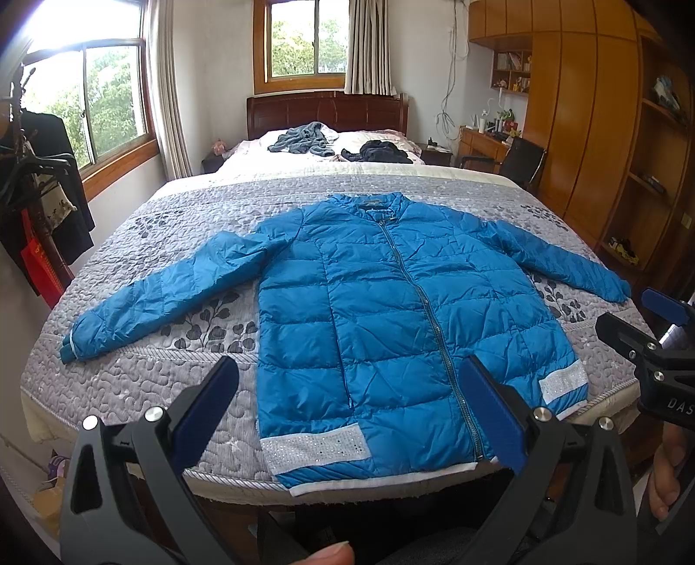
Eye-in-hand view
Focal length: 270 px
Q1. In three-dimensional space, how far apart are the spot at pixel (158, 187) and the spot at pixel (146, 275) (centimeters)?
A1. 203.1 cm

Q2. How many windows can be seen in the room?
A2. There are two windows.

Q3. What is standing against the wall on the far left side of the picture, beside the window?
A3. It is a coat rack with dark clothes and a red item hanging on it.

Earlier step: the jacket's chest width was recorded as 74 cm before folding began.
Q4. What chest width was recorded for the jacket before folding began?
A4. 74 cm

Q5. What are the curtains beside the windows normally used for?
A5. Blocking light and giving privacy

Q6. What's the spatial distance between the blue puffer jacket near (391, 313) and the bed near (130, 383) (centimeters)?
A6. 39.1 cm

